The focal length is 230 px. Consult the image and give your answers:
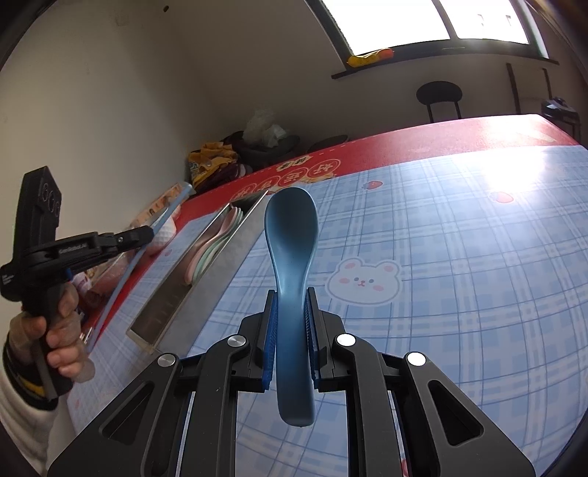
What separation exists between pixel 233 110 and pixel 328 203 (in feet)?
4.183

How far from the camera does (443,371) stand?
97mm

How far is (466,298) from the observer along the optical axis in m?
0.122

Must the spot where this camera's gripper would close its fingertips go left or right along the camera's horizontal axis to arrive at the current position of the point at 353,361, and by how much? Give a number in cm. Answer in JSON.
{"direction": "right", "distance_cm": 2.0}

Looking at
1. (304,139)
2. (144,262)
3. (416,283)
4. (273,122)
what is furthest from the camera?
(304,139)

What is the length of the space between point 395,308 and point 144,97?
1.342 metres

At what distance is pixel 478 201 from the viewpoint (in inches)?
6.96

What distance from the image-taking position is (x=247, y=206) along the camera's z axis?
15.18 inches

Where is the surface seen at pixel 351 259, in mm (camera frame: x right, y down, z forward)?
(58, 15, 211)

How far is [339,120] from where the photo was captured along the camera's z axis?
1.084 meters

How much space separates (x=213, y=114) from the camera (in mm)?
1234

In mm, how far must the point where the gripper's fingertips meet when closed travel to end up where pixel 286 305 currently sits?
21

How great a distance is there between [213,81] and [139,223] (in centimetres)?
104.4

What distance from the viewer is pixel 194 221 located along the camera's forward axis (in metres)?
0.563

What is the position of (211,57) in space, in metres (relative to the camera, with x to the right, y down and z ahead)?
(-0.489, -1.175, 1.001)

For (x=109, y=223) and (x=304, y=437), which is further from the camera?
(x=109, y=223)

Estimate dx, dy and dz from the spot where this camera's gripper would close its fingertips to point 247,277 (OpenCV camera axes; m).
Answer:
(-0.051, 0.003, 0.136)

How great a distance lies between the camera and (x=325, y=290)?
0.643 feet

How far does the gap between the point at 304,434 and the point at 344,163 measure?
1.371 feet

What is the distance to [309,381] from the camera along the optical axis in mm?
86

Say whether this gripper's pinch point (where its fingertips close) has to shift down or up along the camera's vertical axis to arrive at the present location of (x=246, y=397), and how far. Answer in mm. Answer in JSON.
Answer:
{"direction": "down", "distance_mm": 81}

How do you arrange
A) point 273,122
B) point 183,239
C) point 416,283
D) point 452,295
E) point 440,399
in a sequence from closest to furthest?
1. point 440,399
2. point 452,295
3. point 416,283
4. point 183,239
5. point 273,122

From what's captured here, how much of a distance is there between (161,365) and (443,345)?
0.151 meters

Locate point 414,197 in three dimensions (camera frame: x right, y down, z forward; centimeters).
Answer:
(14.6, -5.4, 23.5)

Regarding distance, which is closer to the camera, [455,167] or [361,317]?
[361,317]

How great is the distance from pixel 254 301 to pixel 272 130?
3.344ft

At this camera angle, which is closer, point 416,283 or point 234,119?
point 416,283
